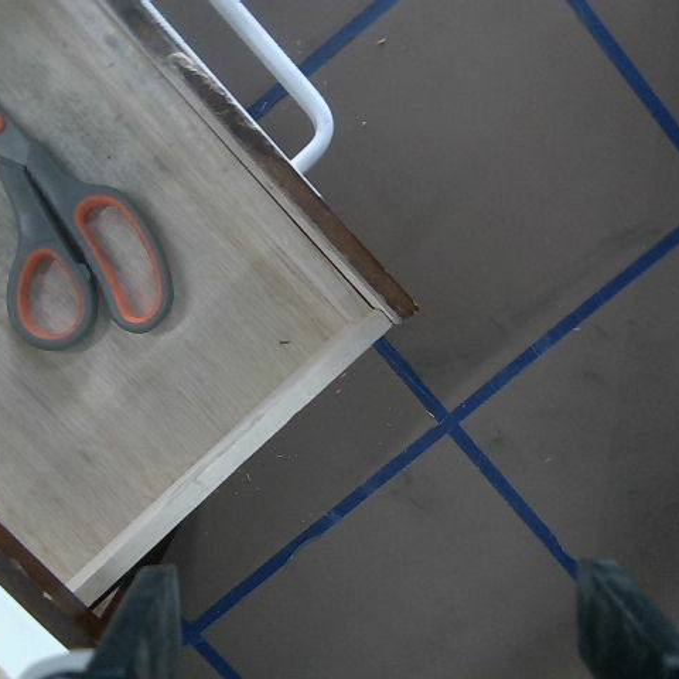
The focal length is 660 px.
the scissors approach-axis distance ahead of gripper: 16 centimeters
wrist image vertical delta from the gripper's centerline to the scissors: 10 centimeters up
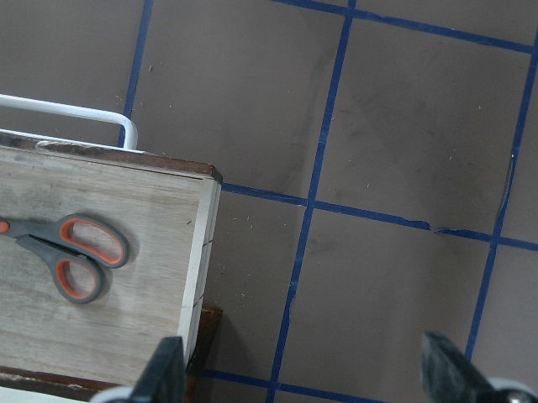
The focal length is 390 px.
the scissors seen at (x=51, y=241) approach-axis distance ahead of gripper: 20 centimeters
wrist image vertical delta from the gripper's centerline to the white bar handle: 13 centimeters up
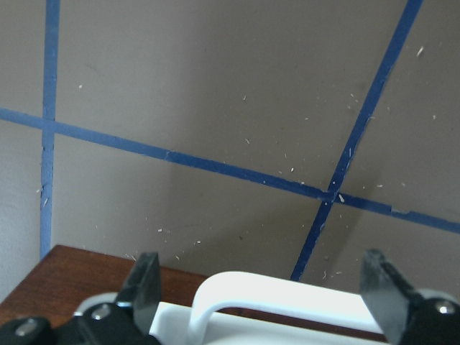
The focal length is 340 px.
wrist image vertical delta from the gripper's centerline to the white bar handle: 2 centimeters down
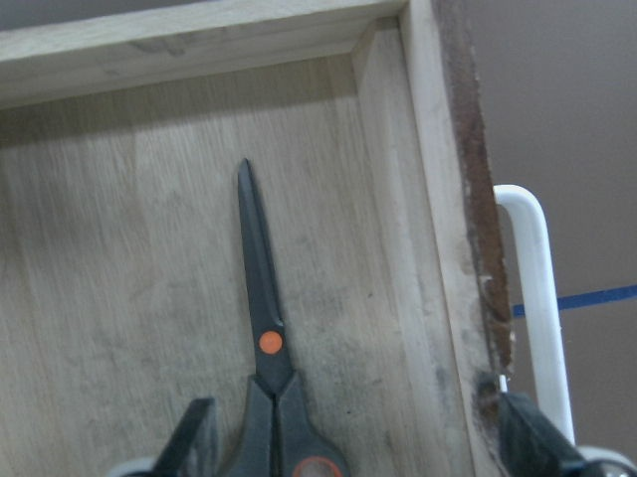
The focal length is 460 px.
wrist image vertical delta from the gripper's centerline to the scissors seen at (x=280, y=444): 4 centimeters down
